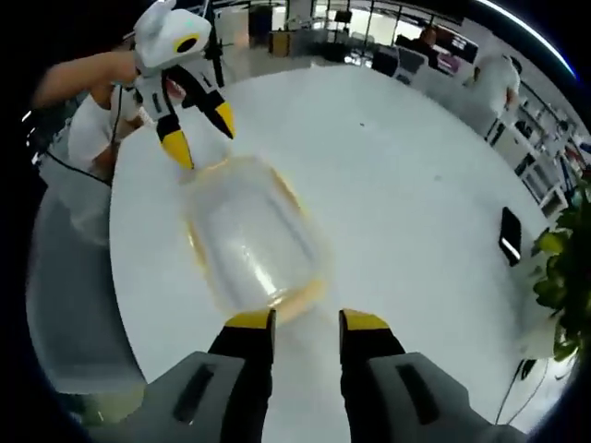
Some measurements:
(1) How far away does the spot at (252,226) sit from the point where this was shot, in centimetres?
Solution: approximately 25.5 cm
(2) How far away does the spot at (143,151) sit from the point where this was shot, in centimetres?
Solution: approximately 35.2 cm
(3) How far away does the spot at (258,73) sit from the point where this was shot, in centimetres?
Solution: approximately 268.5 cm
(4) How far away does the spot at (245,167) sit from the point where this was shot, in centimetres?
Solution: approximately 31.1 cm
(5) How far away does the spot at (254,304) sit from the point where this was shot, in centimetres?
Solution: approximately 20.5 cm
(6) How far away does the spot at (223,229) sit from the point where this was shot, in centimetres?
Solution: approximately 25.1 cm
